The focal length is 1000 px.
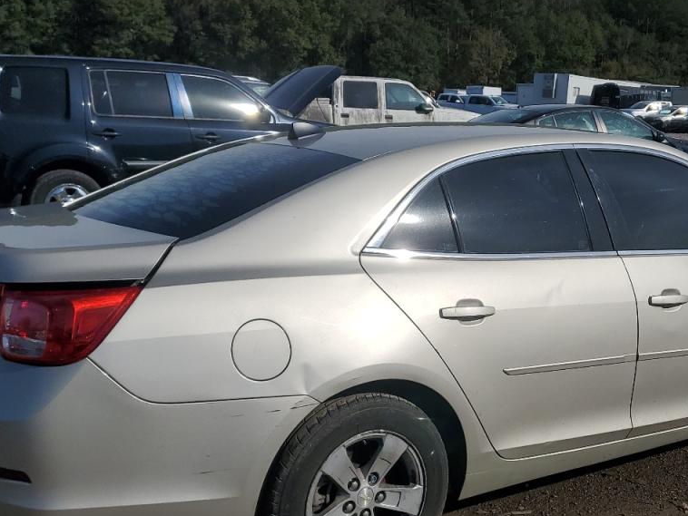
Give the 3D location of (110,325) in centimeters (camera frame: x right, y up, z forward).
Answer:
(-68, -20, 300)

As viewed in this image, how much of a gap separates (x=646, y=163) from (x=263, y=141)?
5.47 ft

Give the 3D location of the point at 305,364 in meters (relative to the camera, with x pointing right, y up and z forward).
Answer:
(-0.12, -0.33, 3.12)

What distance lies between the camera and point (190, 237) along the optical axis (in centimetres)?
333

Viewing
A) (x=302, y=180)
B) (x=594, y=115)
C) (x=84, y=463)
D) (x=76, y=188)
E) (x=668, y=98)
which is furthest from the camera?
(x=668, y=98)

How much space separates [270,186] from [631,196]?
158 centimetres

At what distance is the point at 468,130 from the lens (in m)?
4.18

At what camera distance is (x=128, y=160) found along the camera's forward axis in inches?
412

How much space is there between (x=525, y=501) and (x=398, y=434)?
44.3 inches

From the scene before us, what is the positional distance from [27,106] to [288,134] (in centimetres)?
648

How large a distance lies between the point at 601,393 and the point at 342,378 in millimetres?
1240

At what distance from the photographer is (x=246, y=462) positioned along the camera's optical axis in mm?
3078

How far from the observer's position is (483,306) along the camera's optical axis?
3520mm

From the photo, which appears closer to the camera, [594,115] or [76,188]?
[76,188]

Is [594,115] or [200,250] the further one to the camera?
[594,115]

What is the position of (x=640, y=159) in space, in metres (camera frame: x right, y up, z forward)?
(1.29, 0.43, 4.31)

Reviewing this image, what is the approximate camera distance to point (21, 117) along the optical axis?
10158 millimetres

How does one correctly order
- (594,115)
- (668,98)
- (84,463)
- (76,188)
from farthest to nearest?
(668,98) → (594,115) → (76,188) → (84,463)

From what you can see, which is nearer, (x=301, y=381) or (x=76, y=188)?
(x=301, y=381)

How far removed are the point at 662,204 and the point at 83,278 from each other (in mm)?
2500

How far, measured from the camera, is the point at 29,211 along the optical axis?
4.07 m

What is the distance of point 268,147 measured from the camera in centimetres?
422

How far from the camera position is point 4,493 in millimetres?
2975
